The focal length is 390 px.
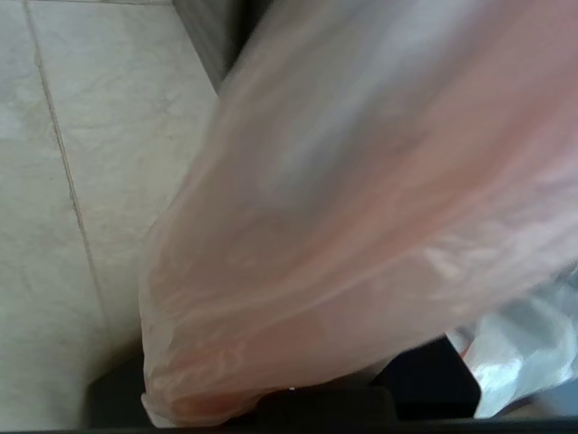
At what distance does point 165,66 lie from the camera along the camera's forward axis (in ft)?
1.073

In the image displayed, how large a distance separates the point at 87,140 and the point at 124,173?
1.80 inches

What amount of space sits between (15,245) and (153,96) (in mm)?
206

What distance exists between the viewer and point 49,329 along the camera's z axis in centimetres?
44.9

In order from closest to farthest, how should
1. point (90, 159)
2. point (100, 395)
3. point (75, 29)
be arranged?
1. point (75, 29)
2. point (90, 159)
3. point (100, 395)

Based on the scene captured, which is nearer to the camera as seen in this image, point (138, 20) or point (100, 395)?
point (138, 20)

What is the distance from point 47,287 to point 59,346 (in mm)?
102

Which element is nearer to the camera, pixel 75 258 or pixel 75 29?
pixel 75 29

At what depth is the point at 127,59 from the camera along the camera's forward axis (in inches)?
12.35

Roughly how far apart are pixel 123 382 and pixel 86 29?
14.93 inches

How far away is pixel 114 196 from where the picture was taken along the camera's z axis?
0.380 metres

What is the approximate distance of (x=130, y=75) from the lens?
0.322 metres

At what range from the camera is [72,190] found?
36.2cm

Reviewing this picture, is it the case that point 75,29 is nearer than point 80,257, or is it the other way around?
point 75,29

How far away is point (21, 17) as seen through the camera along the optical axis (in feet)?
0.898

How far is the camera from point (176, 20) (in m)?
0.306

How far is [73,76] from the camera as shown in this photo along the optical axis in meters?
0.307

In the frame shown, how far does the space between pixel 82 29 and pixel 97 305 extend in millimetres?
306

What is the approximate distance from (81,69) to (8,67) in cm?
5.2

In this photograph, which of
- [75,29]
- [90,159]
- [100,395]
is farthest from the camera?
[100,395]

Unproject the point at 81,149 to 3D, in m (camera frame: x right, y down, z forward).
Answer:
(-0.186, -0.060, 0.342)

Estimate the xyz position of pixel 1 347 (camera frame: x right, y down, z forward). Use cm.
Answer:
(-33.7, 15.3, 43.8)

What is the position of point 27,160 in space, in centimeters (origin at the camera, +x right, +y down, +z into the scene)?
(-22.9, -5.0, 33.2)
